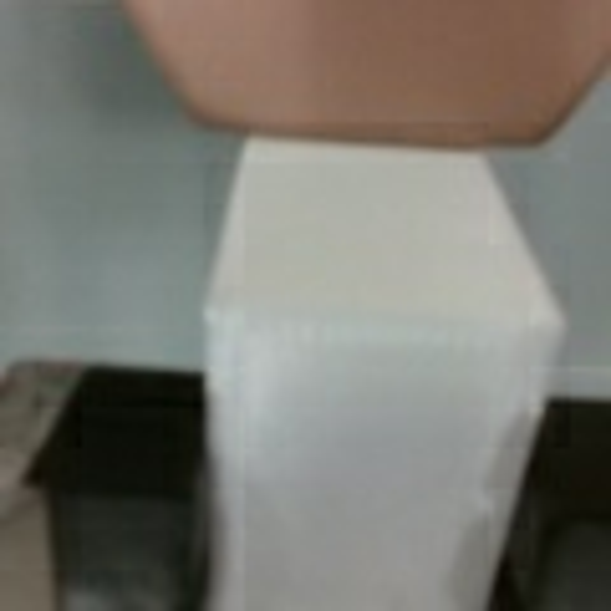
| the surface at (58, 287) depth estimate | 22 cm |
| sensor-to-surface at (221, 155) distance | 20 cm |
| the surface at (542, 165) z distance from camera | 20 cm |
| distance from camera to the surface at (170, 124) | 20 cm |
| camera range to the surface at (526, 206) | 21 cm |
